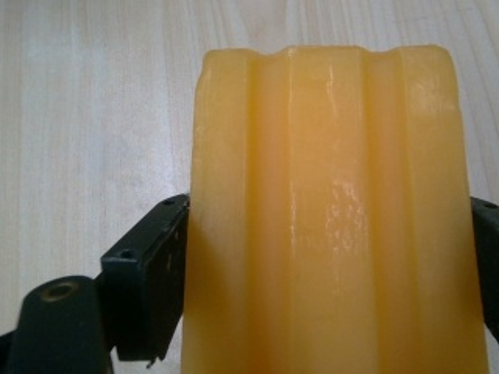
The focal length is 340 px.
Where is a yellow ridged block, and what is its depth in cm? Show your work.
Location: (332, 285)
Edges: (192, 210), (470, 210)
Size in pixels = 470 − 192 = 278 px
True size ≈ 6.5 cm
Distance = focal length × true size / size in pixels = 340 × 6.5 / 278 = 7.9 cm
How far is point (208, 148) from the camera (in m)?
0.083
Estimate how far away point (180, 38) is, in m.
0.194
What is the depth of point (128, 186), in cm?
17.8
